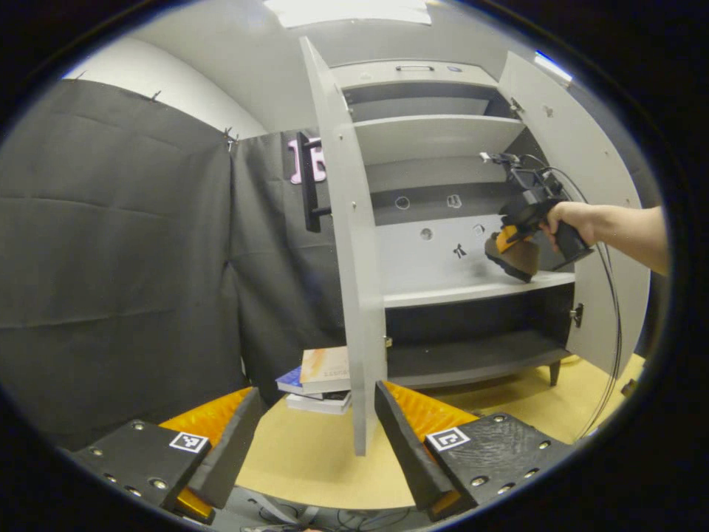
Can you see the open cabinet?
yes
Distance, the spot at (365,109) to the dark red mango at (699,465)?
not found
